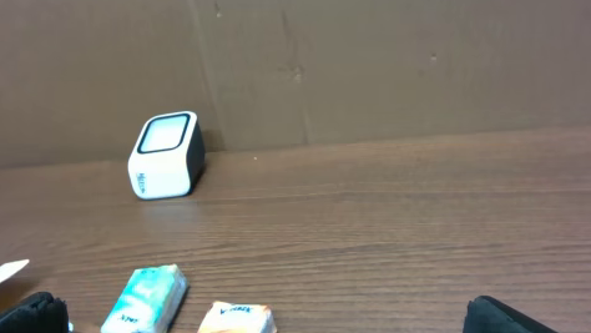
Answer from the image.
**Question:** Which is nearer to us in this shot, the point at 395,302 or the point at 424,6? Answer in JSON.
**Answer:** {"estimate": "point at 395,302"}

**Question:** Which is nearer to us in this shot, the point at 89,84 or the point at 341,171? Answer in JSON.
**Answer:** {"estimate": "point at 341,171"}

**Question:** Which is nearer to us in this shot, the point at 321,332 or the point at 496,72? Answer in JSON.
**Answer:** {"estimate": "point at 321,332"}

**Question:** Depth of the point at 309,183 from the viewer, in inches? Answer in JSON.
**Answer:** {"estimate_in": 21.2}

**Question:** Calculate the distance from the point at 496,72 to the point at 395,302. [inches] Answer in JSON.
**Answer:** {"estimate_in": 14.4}

